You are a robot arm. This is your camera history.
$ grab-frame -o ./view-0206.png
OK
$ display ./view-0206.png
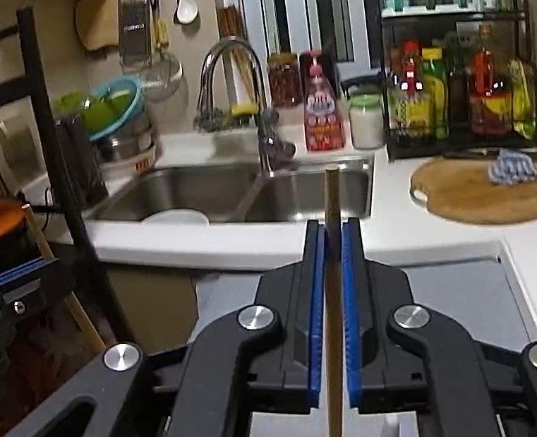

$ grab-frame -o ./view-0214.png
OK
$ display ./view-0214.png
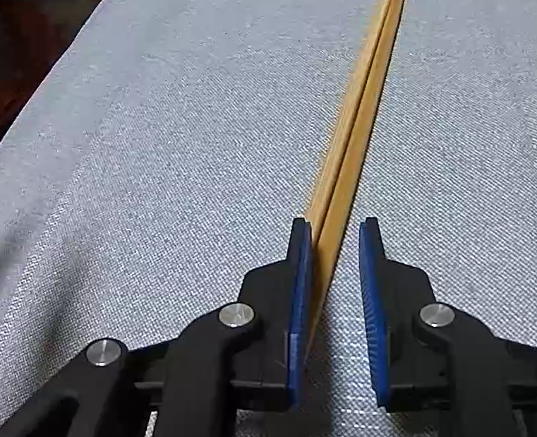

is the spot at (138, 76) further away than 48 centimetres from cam No
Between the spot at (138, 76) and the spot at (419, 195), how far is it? 16.3 centimetres
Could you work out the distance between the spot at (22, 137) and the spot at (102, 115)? 5.6 centimetres
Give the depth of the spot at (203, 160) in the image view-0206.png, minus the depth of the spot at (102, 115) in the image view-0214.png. 110.4 centimetres
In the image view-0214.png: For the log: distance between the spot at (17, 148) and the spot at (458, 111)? 22.4 centimetres
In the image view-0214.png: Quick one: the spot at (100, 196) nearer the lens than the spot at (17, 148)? Yes
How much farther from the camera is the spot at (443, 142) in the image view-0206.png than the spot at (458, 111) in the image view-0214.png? 87.1 centimetres
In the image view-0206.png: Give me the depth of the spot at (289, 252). 77.2 centimetres
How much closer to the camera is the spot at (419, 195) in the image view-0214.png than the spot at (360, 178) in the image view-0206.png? 93.5 centimetres
